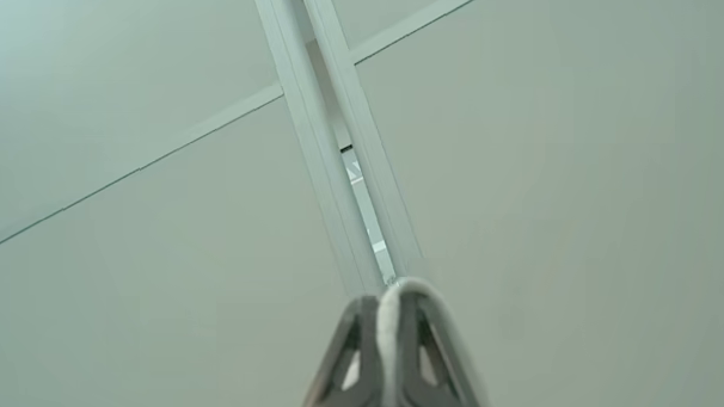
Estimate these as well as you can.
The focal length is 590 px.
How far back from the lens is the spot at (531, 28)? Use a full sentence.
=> The spot at (531, 28) has a depth from the camera of 59.0 centimetres.
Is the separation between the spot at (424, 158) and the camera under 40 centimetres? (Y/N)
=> N
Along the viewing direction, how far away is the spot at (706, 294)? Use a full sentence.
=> The estimated depth of the spot at (706, 294) from the camera is 48.8 centimetres.
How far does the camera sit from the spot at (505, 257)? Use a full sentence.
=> The distance from the camera to the spot at (505, 257) is 54.7 centimetres.
